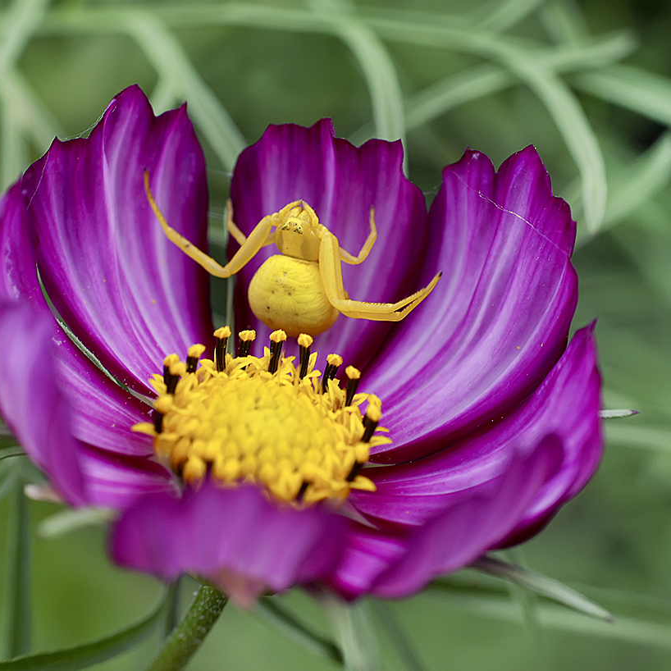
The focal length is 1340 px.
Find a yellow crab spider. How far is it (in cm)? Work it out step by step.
Position in the image: (294, 270)
Endpoints: (147, 198), (409, 311)
Size in the image = sqrt((409 - 147)^2 + (311 - 198)^2) = 285 px
Physical size ≈ 2.0 cm
Depth = focal length * physical size / size in the image = 1340 * 2.0 / 285 = 9.4 cm
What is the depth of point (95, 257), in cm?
9.5
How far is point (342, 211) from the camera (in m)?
0.099
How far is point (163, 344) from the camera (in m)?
0.101
